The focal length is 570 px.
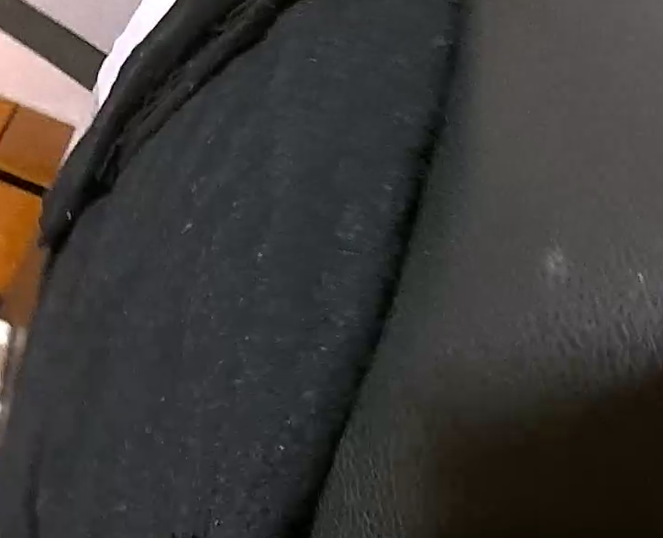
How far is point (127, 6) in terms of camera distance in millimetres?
1040

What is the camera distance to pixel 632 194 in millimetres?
82

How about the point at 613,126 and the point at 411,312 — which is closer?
the point at 613,126

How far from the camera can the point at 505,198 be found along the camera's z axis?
103 mm

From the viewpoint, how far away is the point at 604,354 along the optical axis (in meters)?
0.077

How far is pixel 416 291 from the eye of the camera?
113mm

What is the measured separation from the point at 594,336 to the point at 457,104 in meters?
0.067

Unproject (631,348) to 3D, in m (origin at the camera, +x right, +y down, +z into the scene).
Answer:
(0.044, 0.009, 0.074)

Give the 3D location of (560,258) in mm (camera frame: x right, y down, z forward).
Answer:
(38, -3, 89)

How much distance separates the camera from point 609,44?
0.096 meters

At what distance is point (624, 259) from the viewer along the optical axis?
0.079 meters

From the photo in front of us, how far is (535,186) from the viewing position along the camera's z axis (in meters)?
0.099

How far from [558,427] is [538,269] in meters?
0.026

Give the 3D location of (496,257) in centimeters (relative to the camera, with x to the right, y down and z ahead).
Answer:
(3.0, -0.3, 10.0)

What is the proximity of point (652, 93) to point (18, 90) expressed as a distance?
6.025 feet

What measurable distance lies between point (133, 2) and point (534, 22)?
3.702 feet

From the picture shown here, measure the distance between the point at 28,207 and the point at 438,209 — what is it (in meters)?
1.541

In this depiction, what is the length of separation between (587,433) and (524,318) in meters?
0.021

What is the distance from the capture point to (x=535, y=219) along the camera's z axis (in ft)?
0.315
